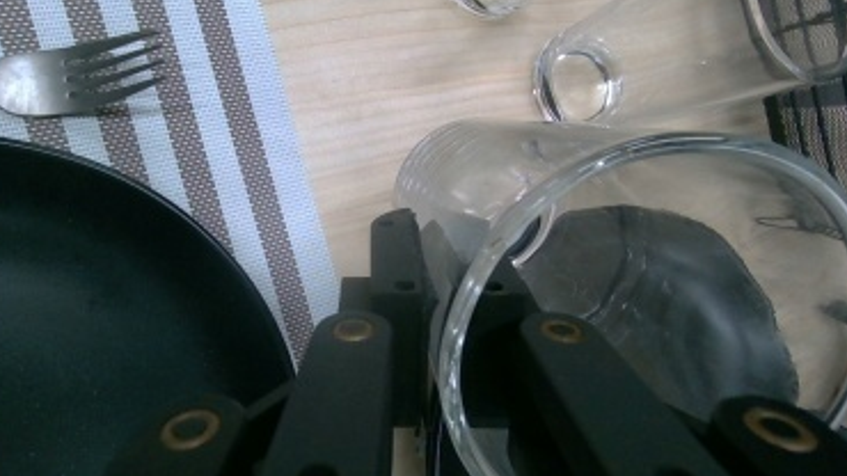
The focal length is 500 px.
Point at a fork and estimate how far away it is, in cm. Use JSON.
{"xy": [42, 83], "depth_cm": 17.6}
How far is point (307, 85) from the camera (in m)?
0.213
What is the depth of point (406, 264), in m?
0.094
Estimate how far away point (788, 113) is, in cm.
27.9
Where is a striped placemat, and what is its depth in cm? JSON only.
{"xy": [198, 136], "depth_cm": 19.6}
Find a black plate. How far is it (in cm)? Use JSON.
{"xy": [83, 316], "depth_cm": 17.1}
